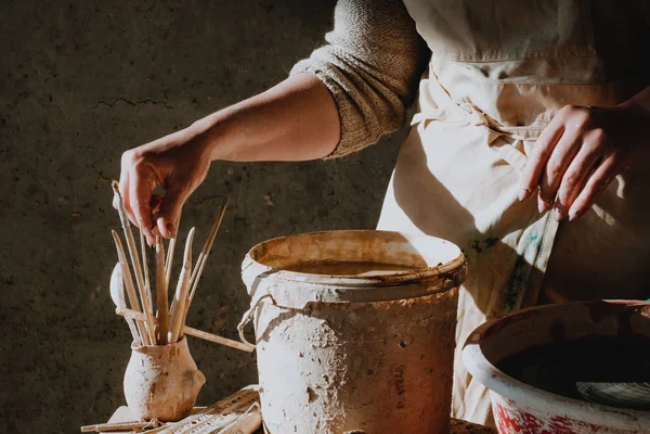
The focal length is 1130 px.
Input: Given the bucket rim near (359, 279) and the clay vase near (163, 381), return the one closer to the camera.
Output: bucket rim
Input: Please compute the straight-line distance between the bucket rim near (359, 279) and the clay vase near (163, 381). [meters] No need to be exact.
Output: 0.4
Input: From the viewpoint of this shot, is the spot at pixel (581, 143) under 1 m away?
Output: nope
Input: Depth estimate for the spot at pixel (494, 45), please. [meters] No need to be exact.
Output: 1.5
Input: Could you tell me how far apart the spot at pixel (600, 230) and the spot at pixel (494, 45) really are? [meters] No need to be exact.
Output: 0.3
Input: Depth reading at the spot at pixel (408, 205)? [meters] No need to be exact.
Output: 1.6
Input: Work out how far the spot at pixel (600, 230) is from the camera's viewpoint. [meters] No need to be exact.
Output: 1.5
